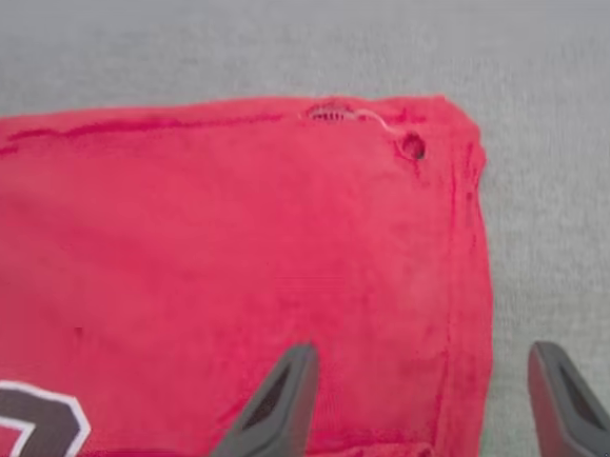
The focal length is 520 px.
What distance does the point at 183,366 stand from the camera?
0.202m

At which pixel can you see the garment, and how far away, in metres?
(159, 237), 0.235 metres

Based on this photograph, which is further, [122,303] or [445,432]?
[122,303]

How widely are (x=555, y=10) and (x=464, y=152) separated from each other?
13.9 centimetres

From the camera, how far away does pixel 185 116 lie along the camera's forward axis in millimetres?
264

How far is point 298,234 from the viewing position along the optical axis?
223 millimetres

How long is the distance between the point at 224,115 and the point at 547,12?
0.644ft

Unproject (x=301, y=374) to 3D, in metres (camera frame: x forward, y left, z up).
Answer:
(0.094, 0.001, -0.026)

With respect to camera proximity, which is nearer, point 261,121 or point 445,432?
point 445,432

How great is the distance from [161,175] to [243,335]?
0.090m

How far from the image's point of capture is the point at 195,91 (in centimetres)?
29.0

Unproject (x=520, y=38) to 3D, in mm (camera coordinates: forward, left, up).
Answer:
(282, -121, 108)

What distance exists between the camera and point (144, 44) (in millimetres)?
323

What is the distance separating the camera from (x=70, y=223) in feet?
0.802

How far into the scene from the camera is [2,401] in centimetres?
20.4

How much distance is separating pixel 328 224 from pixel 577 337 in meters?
0.110

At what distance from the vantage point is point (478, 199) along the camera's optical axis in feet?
0.727
